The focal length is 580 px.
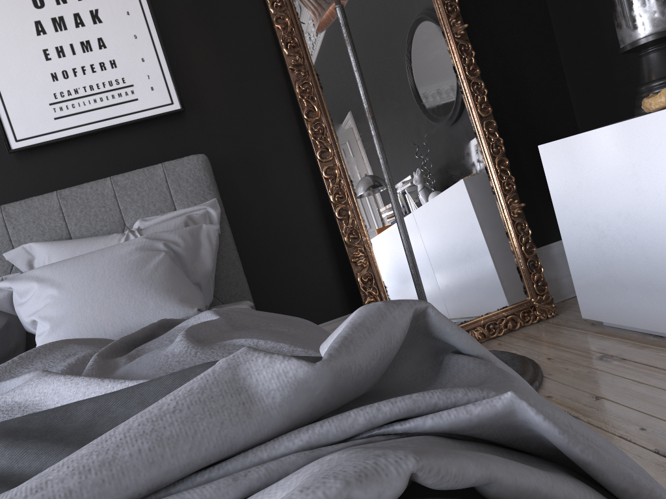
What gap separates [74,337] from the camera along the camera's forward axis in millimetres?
1907

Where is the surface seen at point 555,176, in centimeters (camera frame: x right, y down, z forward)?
(100, -38, 259)

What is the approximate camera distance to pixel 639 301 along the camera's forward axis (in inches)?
92.0

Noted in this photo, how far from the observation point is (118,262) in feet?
6.78

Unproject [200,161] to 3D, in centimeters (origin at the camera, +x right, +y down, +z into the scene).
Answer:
(-61, -46, 265)

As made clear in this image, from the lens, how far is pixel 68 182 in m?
2.65

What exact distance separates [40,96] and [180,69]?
2.07 feet

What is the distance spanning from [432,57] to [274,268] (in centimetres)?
136

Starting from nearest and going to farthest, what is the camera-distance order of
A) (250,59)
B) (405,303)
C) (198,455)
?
(198,455) < (405,303) < (250,59)

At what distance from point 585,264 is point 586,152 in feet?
1.71

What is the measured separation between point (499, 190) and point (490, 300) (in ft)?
1.89

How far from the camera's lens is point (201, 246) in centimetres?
233

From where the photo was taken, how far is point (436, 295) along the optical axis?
291 cm

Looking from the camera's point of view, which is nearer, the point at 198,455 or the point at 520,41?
the point at 198,455

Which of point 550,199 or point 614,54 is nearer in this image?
point 614,54

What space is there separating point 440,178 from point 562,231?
65 cm

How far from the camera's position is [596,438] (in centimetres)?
63

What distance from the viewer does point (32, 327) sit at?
2071 mm

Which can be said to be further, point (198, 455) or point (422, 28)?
point (422, 28)

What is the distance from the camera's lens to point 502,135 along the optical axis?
3189mm

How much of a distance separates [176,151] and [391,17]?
1289 millimetres

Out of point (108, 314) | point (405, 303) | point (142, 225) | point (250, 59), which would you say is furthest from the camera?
point (250, 59)

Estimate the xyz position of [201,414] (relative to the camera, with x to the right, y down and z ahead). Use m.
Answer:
(-0.12, 0.14, 0.54)
